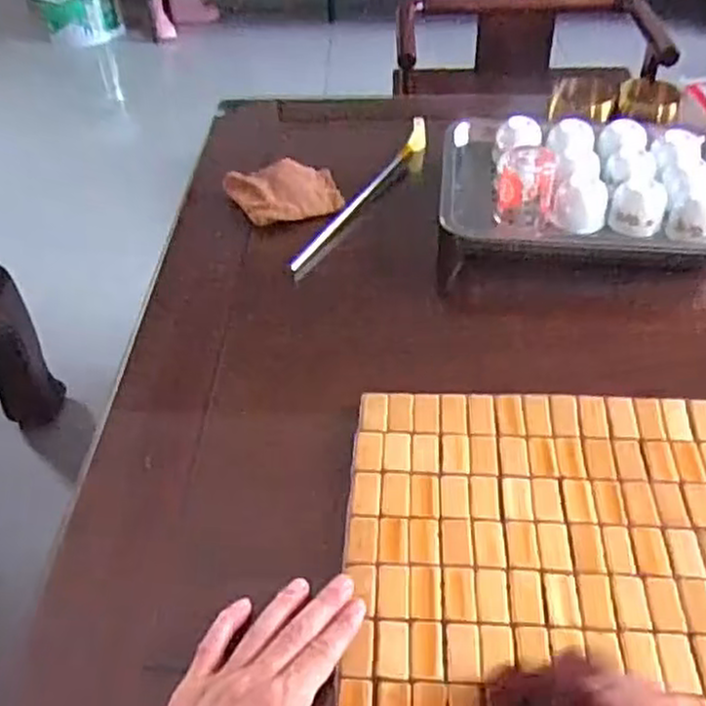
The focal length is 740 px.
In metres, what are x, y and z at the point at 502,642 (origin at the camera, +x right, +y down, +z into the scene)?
(0.095, 0.183, 0.469)

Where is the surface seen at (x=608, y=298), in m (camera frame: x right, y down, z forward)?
(0.271, -0.057, 0.787)

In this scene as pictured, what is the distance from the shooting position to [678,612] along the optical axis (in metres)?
0.48

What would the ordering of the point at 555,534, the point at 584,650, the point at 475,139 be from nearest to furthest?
the point at 584,650, the point at 555,534, the point at 475,139

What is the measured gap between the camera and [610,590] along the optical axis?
49.1 cm

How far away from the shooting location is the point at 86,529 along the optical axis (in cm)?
53.7

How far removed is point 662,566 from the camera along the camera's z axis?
0.50 meters

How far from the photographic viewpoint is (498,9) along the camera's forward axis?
1.70 metres

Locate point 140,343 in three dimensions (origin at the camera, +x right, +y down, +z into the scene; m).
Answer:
(-0.200, -0.009, 0.701)

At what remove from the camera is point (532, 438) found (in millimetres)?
582

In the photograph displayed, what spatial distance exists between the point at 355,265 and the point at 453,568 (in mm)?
370

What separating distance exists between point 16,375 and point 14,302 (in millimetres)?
161

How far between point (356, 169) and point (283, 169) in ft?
0.48

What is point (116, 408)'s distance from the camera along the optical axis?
0.63 m

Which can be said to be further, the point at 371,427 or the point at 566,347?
the point at 566,347

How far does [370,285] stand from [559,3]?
4.057 feet

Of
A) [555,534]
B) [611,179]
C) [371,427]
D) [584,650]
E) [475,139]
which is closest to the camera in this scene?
[584,650]

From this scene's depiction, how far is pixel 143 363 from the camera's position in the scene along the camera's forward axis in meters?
0.68

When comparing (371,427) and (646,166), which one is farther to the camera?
(646,166)

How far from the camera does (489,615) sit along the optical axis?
48.3 cm

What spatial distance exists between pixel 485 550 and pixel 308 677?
0.15 metres

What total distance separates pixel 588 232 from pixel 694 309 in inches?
5.52

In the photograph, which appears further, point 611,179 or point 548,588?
point 611,179
